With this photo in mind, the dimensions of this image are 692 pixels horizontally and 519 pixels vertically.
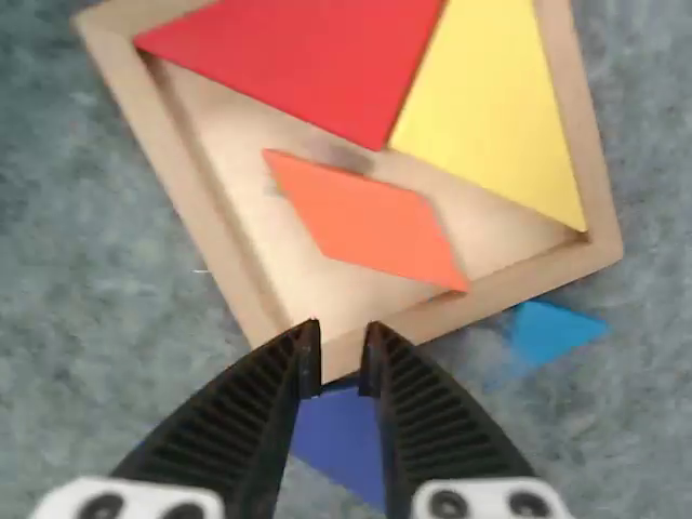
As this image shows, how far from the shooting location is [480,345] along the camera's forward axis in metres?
0.172

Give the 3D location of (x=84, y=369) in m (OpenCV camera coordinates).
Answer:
(-0.083, 0.037, 0.161)

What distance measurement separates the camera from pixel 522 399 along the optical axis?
0.184 meters

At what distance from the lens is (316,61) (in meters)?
0.131

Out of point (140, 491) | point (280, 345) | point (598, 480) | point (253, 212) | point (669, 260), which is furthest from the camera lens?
point (598, 480)

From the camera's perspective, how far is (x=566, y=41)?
0.138m

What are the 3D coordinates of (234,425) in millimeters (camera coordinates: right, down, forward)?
(-19, 31, 89)

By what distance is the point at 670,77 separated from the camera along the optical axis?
6.01 inches

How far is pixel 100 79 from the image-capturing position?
0.136 meters

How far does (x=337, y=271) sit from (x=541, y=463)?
0.117 meters

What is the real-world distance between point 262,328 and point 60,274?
0.064 metres

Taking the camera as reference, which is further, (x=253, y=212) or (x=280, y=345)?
(x=253, y=212)

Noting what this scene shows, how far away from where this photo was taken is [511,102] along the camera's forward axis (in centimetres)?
14.1

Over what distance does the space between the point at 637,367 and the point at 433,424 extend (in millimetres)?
134

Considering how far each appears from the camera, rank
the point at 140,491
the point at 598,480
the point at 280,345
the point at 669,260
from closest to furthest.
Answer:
1. the point at 140,491
2. the point at 280,345
3. the point at 669,260
4. the point at 598,480

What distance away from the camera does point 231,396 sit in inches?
3.83

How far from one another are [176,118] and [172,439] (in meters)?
0.087

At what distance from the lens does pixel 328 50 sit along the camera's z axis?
13.0 cm

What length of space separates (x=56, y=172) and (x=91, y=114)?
0.020 metres

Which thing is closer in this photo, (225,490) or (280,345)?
(225,490)

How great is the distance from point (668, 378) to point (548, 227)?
8.6cm

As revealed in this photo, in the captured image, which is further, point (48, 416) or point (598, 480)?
point (598, 480)

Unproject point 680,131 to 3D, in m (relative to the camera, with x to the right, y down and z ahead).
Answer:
(0.110, -0.040, 0.159)
